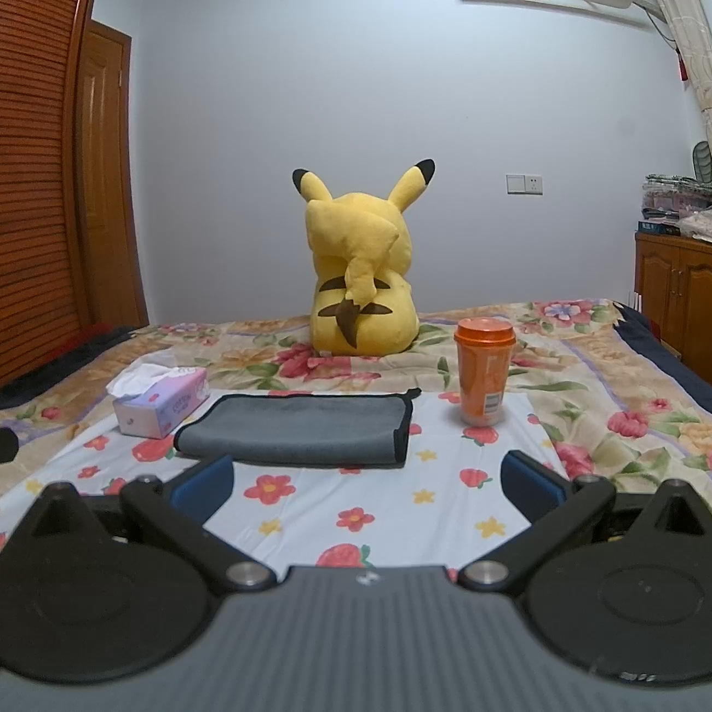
Please, the length of the orange cup? [mm] No need to be exact. Format: JSON
Answer:
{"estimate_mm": 144}
Find the true width of the orange cup. [mm] No need to be exact. Format: JSON
Answer:
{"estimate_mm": 65}
i need the depth for the yellow plush toy
[mm] No need to be exact. Format: JSON
Answer:
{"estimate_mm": 778}
